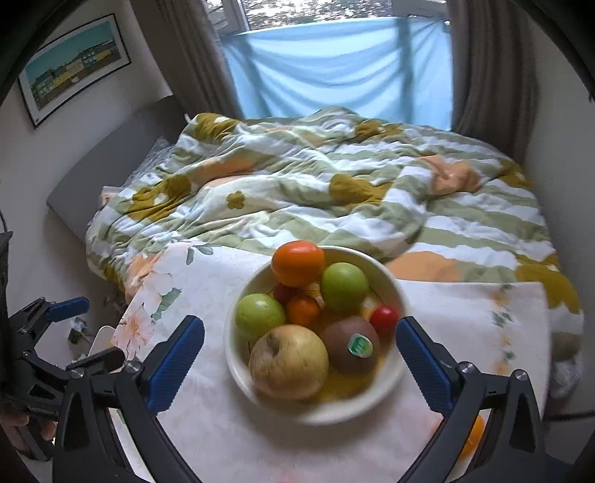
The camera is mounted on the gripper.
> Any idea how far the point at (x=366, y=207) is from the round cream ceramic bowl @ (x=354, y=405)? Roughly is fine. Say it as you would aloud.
Four hundred fifty-two millimetres.
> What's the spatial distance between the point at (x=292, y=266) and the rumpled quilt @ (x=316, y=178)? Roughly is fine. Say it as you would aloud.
Five hundred nine millimetres.
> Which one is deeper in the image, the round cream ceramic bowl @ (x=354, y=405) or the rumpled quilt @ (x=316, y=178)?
The rumpled quilt.
